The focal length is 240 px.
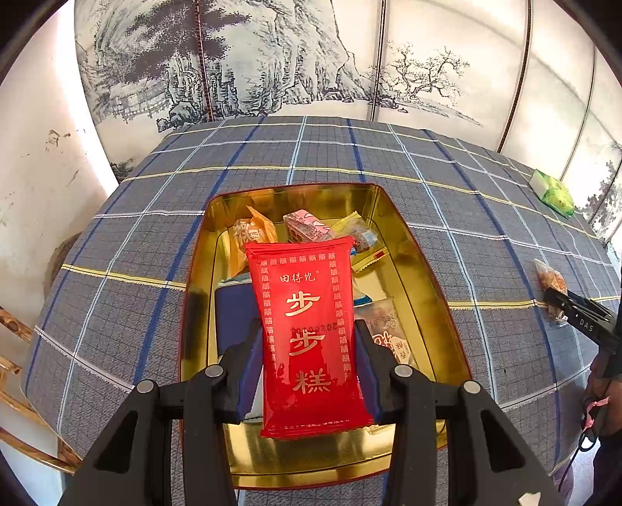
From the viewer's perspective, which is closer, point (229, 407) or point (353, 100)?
point (229, 407)

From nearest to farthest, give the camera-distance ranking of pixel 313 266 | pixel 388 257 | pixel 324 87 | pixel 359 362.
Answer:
1. pixel 359 362
2. pixel 313 266
3. pixel 388 257
4. pixel 324 87

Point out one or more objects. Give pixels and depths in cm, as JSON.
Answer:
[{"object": "red cake packet", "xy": [306, 334], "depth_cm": 10.6}, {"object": "open gold-lined tin", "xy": [423, 272], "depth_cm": 17.3}]

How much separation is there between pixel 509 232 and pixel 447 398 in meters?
0.352

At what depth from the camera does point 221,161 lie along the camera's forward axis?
14.27 inches

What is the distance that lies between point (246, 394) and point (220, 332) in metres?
0.104

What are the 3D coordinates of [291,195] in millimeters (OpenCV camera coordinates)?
(-18, -69, 232)

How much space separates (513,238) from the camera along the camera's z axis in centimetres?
26.7

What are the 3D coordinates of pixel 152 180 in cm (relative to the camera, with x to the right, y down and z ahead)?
(-27.7, -14.8, 33.9)

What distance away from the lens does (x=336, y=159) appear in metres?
0.363

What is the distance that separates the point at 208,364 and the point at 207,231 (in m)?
0.115

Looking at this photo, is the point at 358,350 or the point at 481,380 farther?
the point at 481,380

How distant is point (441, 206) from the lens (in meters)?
0.298

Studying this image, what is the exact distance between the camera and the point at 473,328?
0.185m

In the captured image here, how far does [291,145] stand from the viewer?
0.398m

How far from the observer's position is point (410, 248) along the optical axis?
0.190 m

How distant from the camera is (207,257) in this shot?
20.2cm

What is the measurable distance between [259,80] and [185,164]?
37.7 centimetres
